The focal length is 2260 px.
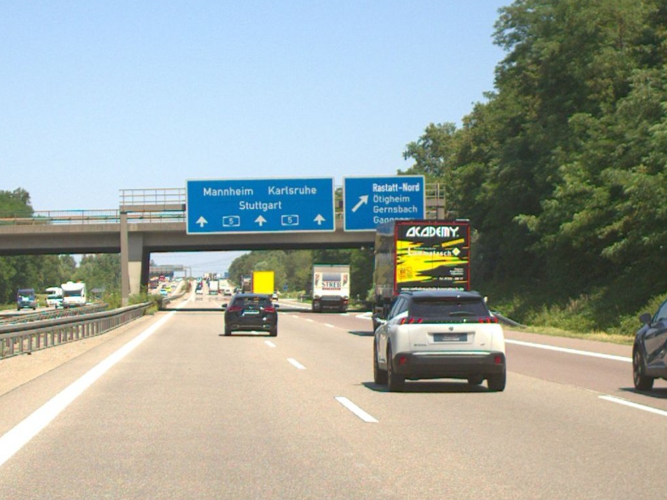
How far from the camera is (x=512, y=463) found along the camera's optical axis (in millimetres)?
20497

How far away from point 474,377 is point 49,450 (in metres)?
12.1

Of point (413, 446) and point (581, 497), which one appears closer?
point (581, 497)

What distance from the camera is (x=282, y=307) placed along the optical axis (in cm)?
7350

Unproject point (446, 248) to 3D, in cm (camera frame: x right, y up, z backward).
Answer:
(375, 6, -7537)

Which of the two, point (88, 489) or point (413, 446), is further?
point (413, 446)

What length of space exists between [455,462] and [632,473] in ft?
5.47

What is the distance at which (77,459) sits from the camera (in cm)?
2073

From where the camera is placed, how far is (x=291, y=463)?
20223 mm

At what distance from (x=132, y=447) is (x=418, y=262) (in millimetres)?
53095

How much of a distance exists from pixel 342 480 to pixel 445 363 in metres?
14.0

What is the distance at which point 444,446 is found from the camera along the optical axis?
22496 millimetres

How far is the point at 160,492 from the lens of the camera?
682 inches

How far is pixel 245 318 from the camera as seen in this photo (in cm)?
7350

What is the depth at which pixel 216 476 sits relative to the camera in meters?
19.0

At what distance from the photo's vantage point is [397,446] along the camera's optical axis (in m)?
22.5

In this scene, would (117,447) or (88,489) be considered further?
(117,447)

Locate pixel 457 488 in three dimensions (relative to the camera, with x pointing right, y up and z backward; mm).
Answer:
(976, -1864, -17845)

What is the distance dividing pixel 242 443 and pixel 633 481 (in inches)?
204

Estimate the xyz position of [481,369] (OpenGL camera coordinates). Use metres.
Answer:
(2.12, -1.70, -32.53)

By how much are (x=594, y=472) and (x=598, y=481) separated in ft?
2.95
